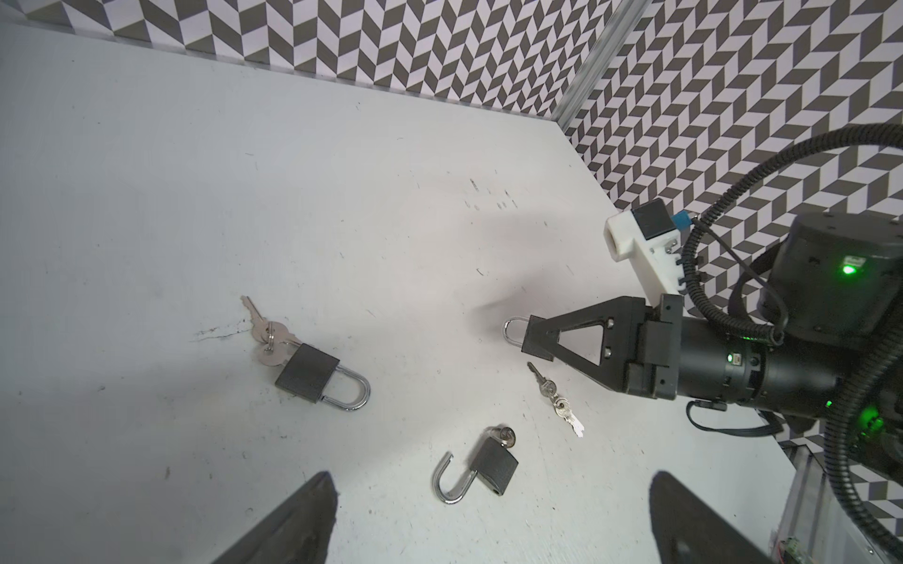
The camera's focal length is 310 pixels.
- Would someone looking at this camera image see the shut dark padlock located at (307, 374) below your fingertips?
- No.
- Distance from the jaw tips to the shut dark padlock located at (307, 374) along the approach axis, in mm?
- 117 mm in the pointing direction.
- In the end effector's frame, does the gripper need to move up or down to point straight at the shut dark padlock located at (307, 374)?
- The gripper should go down.
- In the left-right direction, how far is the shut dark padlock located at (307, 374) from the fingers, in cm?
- About 12.3 cm left.
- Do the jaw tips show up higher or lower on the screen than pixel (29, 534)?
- In the picture, the jaw tips appear higher than pixel (29, 534).
